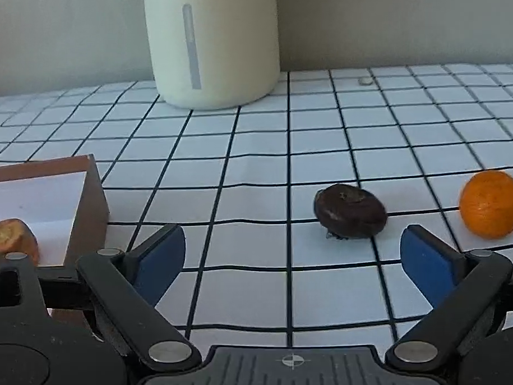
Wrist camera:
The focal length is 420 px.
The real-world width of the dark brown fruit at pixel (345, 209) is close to 4.0 cm.
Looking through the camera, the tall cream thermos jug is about 35.4 cm away.
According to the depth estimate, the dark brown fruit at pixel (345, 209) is 22.0 cm from the camera.
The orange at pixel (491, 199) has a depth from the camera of 20.6 cm.
